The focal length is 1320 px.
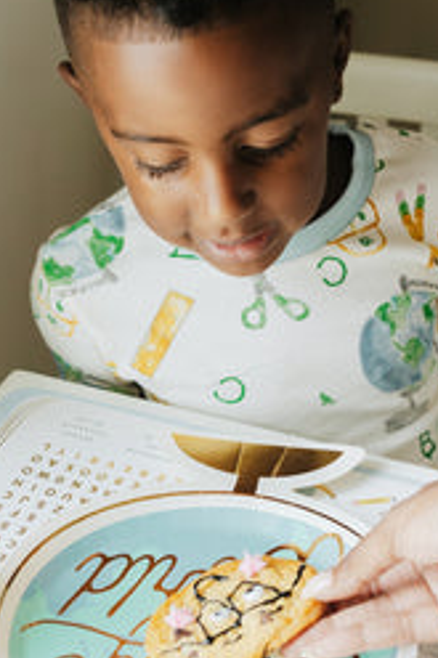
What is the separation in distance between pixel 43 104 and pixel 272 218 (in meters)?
0.39

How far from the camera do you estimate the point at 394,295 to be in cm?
104

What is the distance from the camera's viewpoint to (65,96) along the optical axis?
125 cm

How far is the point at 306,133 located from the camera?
2.93 feet

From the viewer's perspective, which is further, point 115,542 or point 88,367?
point 88,367

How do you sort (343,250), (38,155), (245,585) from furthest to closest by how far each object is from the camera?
1. (38,155)
2. (343,250)
3. (245,585)

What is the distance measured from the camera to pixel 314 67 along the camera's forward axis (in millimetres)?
874

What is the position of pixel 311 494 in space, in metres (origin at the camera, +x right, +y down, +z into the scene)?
(0.06, 0.11, 0.91)

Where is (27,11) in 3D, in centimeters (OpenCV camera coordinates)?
(-17, -28, 116)

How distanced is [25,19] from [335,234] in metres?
0.35

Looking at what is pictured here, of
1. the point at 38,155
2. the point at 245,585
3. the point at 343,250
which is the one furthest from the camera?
the point at 38,155

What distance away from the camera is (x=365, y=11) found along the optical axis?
196cm

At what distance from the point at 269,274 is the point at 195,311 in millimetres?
67

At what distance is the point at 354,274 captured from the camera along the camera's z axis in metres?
1.03

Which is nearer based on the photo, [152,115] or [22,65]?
[152,115]

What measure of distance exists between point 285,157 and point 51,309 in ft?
0.93

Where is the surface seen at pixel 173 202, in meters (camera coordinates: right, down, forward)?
(-0.03, -0.09, 0.89)

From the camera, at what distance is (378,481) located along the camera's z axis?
929 millimetres

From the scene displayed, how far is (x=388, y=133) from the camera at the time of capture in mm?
1069

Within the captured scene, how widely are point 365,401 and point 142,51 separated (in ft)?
1.22

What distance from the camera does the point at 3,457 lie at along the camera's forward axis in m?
0.95

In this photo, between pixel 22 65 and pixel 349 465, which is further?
pixel 22 65

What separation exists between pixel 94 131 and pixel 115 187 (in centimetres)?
9
